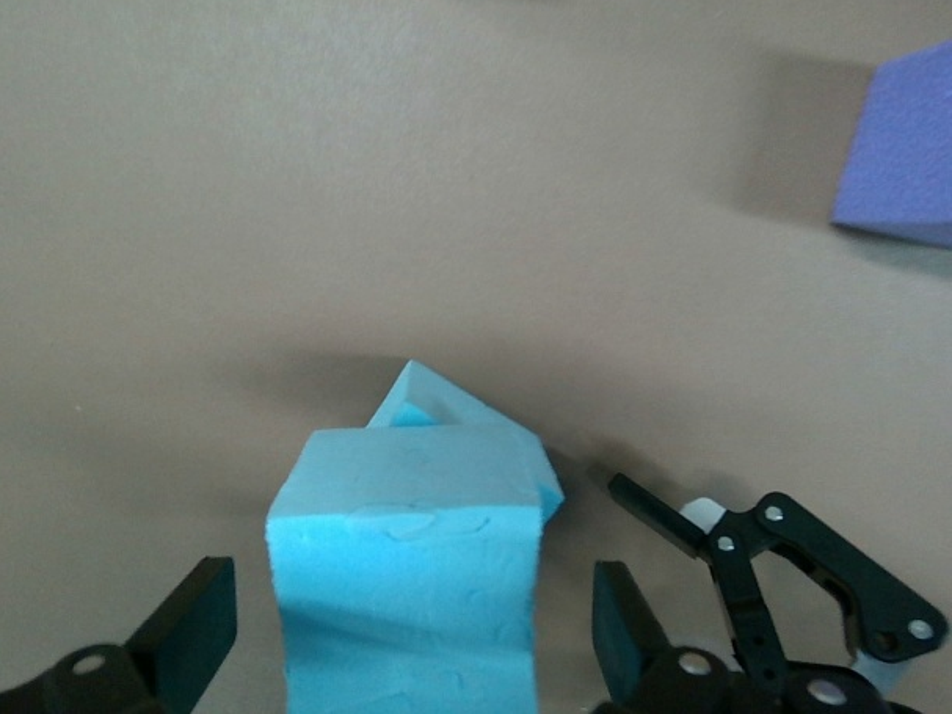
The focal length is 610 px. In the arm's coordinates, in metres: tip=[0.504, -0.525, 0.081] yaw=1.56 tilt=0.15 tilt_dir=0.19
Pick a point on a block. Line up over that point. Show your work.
Block: pixel (894, 192)
Where the gripper would land: (416, 574)
Offset right in the picture ≈ 0.169 m
Offset up in the picture ≈ 0.098 m
Picture right, in the arm's axes = (cos(yaw), sin(yaw)) = (cos(1.56), sin(1.56)) = (0.011, 1.000)
Picture up, in the arm's axes = (-sin(yaw), cos(yaw)) = (-1.000, 0.011)
Move = offset right × picture right + offset up × picture up = 0.169 × (0.011, 1.000) + 0.098 × (-1.000, 0.011) = (-0.096, 0.170) m
Target = tip + move = (0.504, -0.525) + (-0.096, 0.170) = (0.408, -0.355) m
Length of the move = √((-0.096)² + 0.170²) = 0.195 m
Lined up before the move (within 0.02 m)? 0.195 ≥ 0.02, so no
